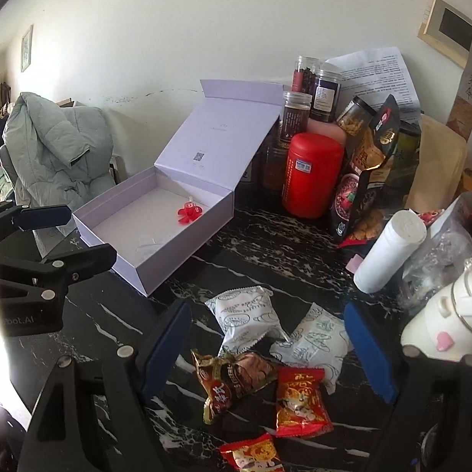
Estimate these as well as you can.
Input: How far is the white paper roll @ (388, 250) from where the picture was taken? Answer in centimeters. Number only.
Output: 27.4
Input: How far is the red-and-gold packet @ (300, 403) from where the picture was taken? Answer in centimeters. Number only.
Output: 18.8
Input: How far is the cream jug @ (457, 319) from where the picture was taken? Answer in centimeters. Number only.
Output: 17.4
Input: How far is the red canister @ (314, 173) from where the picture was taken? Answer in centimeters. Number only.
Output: 40.2
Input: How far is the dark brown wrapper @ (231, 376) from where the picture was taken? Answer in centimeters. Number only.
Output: 18.4
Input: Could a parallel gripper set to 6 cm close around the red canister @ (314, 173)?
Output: No.
